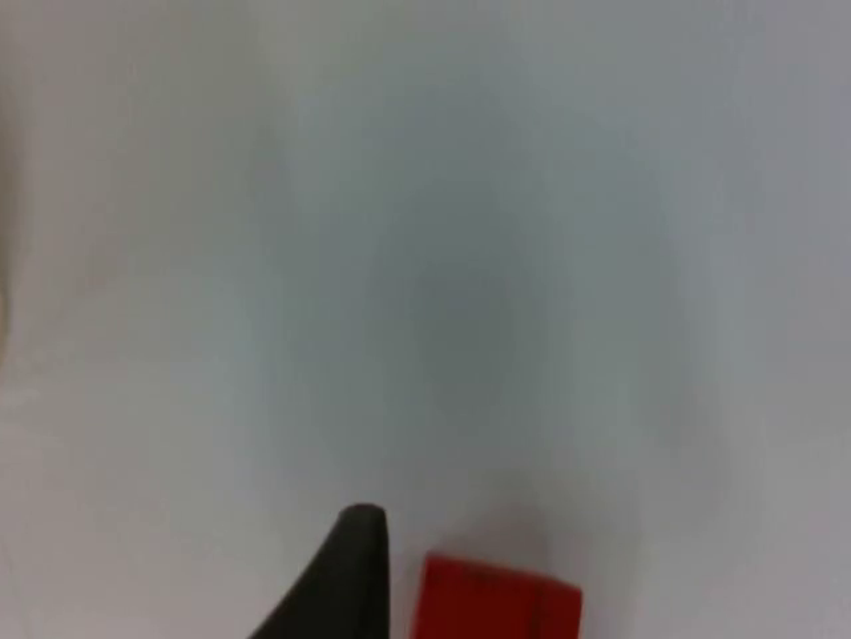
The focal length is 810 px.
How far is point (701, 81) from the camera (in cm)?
36.0
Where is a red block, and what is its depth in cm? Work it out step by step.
Position in the image: (499, 607)
Edge pixels: (419, 596), (581, 596)
Apparent span = 581 - 419 = 162 px
True span ≈ 5.1 cm
Distance from the camera = focal length × true span / apparent span = 810 × 5.1 / 162 = 25.5 cm
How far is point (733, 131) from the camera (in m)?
0.35
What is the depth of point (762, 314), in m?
0.32
